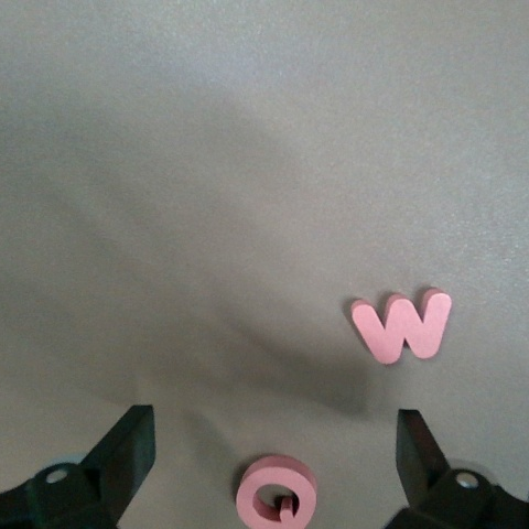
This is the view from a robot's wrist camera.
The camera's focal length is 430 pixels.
> Up or down, going by the wrist camera, to point the end effector at the half-cropped curled letter at (278, 493)?
down
